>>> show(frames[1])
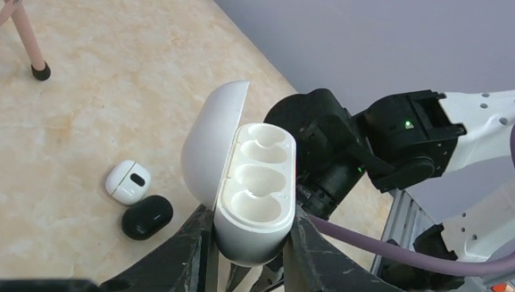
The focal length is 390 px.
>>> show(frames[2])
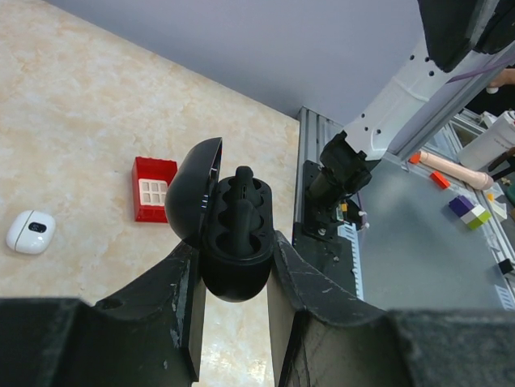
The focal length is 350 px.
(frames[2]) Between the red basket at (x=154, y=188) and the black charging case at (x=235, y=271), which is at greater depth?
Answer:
The red basket
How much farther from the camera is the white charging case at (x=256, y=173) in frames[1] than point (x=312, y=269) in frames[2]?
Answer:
2.6cm
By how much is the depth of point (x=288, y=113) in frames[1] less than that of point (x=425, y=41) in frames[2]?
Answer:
11.8cm
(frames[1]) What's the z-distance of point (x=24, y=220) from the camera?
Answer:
~36.0cm
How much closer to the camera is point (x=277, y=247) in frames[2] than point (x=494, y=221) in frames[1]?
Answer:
38.8cm
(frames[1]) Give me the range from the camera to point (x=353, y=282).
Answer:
~7.6cm
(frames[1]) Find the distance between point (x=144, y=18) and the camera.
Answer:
~68.2cm
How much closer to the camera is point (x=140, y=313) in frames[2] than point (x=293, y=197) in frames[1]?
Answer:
5.6cm
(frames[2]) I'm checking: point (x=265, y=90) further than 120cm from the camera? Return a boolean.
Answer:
False
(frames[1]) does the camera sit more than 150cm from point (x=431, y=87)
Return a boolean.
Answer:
False
